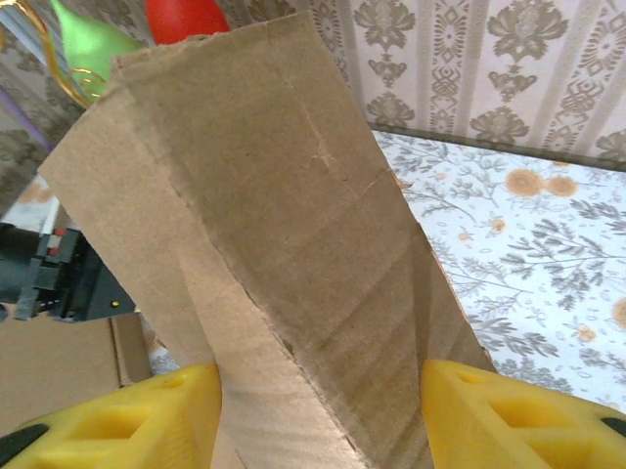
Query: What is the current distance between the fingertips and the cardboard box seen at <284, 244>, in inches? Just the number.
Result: 1.6
